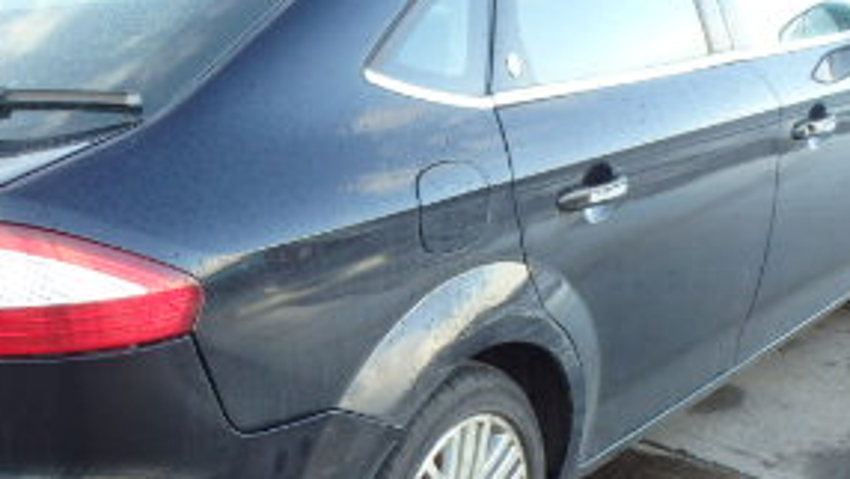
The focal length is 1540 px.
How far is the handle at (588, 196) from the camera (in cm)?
264.4
